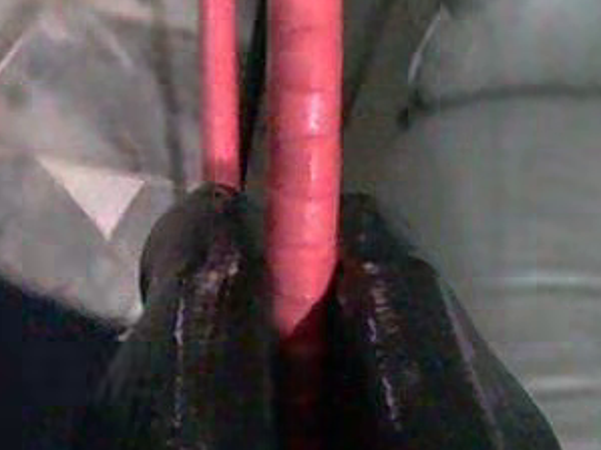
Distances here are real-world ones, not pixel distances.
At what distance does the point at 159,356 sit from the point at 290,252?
0.64 inches

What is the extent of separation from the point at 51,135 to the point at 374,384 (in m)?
1.143

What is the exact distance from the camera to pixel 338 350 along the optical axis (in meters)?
0.073

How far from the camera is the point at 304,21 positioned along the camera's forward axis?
7.1cm

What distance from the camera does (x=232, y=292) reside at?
68mm

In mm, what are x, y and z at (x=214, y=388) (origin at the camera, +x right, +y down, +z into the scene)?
(-7, 12, 62)

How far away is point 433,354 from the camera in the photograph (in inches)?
2.62

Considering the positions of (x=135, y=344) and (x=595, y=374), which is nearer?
(x=135, y=344)

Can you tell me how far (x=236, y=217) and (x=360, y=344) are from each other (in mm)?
18

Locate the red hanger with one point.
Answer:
[300,3]

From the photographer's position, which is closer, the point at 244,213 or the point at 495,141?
the point at 244,213

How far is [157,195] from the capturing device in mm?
1117

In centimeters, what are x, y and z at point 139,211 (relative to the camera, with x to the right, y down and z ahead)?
(-22.0, -1.8, 109.4)

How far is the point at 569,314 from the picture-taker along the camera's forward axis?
1.679 feet

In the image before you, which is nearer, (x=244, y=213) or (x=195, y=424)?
(x=195, y=424)

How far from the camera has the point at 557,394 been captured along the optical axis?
48.4cm

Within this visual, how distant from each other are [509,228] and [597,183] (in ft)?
0.250

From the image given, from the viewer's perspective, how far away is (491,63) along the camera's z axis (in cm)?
57.6
